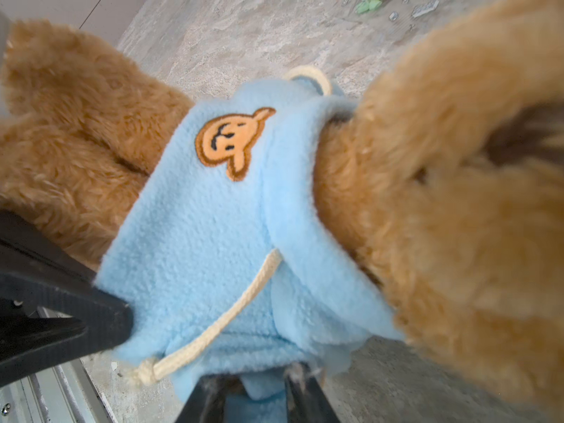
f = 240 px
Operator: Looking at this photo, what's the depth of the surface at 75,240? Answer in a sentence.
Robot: The estimated depth of the surface at 75,240 from the camera is 98 millimeters.
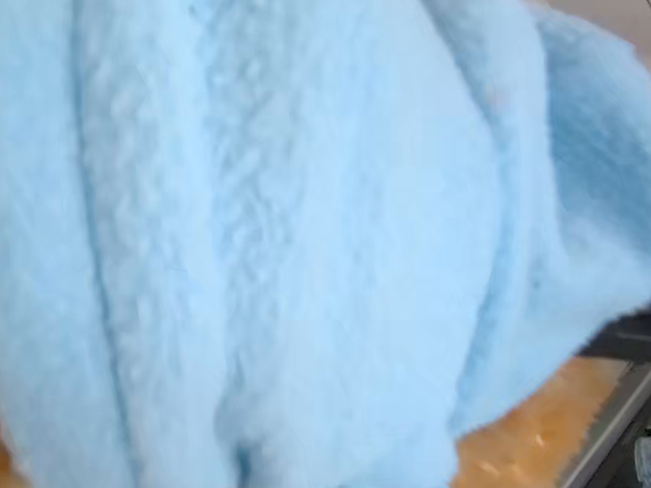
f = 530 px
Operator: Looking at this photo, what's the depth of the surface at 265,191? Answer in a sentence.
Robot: The estimated depth of the surface at 265,191 from the camera is 64 millimeters.
